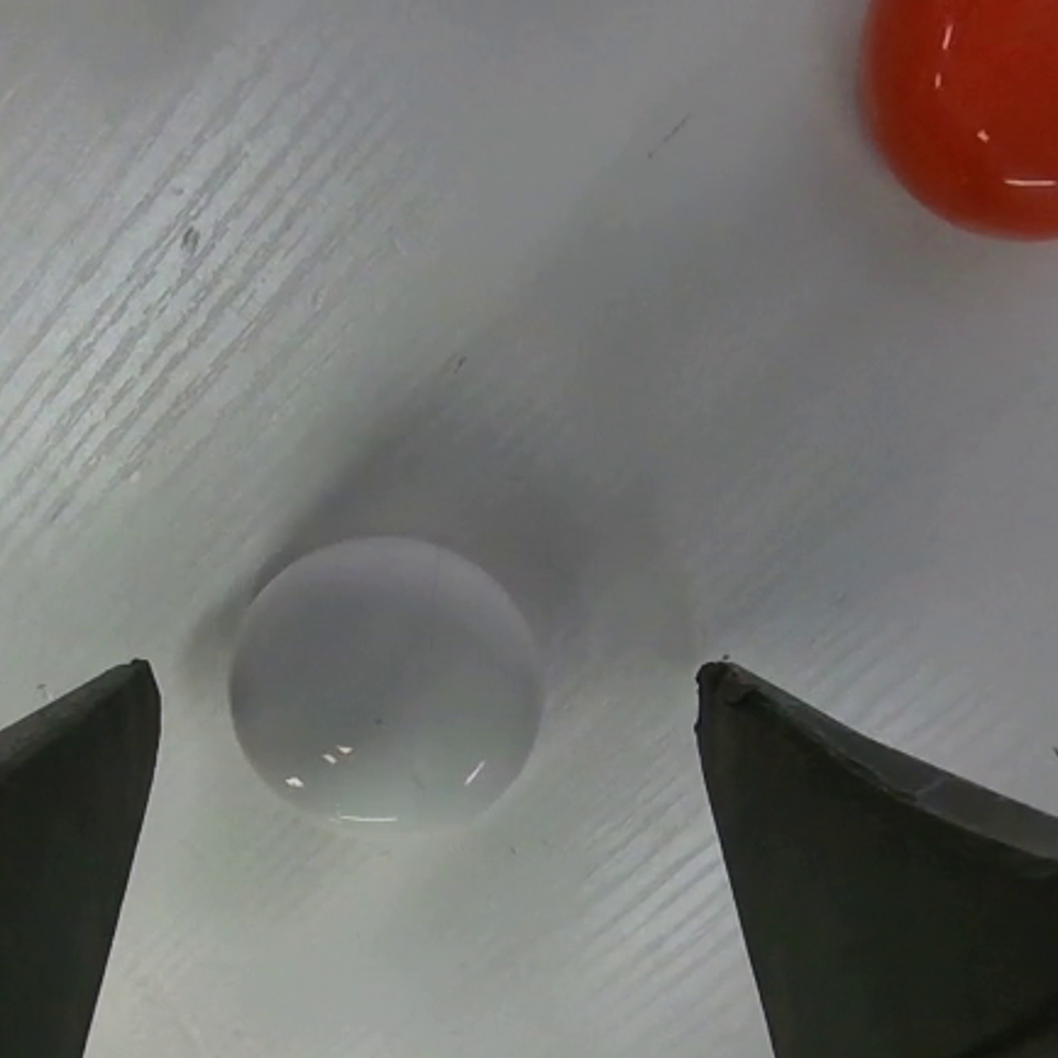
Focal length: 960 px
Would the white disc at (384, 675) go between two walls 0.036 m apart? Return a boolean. False
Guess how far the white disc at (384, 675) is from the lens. 14.3 cm.
